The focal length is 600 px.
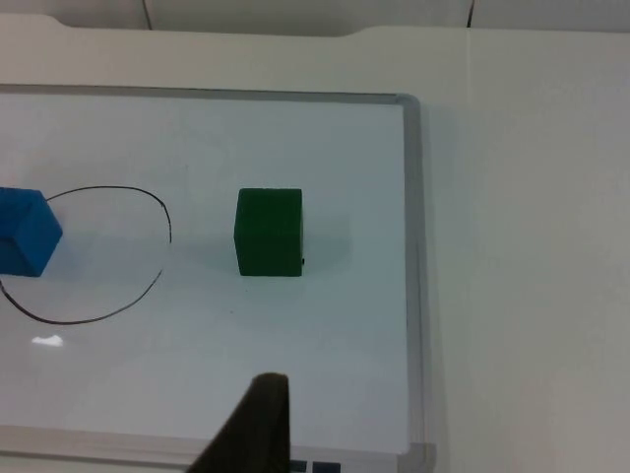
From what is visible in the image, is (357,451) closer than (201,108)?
Yes

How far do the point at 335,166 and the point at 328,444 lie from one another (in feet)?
0.87

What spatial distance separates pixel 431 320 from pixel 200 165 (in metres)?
0.26

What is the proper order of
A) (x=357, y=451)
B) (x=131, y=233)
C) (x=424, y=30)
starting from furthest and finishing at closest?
(x=424, y=30) → (x=131, y=233) → (x=357, y=451)

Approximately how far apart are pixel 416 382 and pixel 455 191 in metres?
0.20

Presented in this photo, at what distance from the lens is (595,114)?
0.59 m

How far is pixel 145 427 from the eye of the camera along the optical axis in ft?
1.30

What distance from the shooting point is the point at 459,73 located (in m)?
0.65

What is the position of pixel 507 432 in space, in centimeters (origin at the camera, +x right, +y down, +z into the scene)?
(12.5, 11.5, 39.1)

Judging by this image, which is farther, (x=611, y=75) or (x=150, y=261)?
(x=611, y=75)

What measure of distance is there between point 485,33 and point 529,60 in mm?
67

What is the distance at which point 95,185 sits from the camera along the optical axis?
54.4cm

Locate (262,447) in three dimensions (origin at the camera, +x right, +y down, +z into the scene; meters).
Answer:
(-0.008, 0.028, 0.088)

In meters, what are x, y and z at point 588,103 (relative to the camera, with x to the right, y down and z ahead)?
(0.274, -0.150, 0.605)

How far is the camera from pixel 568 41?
2.225 ft

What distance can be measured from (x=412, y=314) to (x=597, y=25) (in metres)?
0.48

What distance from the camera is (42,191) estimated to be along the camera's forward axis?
1.777 feet

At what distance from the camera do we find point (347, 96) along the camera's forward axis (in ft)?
2.03

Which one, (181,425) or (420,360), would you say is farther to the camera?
(420,360)

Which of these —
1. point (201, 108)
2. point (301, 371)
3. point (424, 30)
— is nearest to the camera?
point (301, 371)

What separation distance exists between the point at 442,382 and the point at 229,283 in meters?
0.18

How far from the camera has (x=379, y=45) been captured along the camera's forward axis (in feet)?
2.25

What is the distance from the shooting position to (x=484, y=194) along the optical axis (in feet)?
1.74
